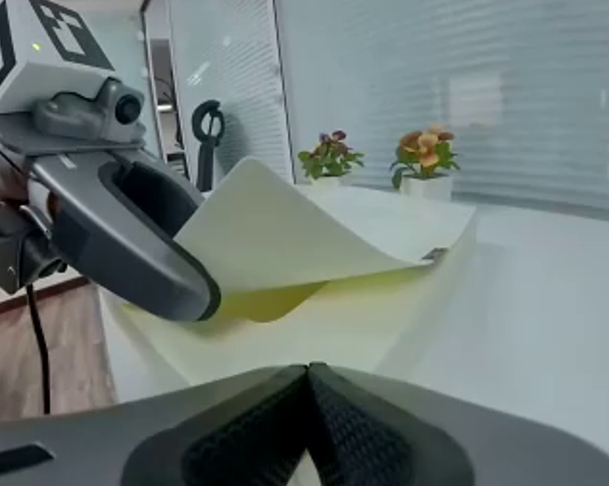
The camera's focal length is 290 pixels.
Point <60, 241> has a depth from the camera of 10.1cm.
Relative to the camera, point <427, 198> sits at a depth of 43.1cm.
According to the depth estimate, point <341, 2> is 58.1cm from the camera.
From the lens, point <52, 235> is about 10.0cm away.
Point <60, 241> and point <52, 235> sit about 0.5cm from each other.
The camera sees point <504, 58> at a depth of 38.5cm.
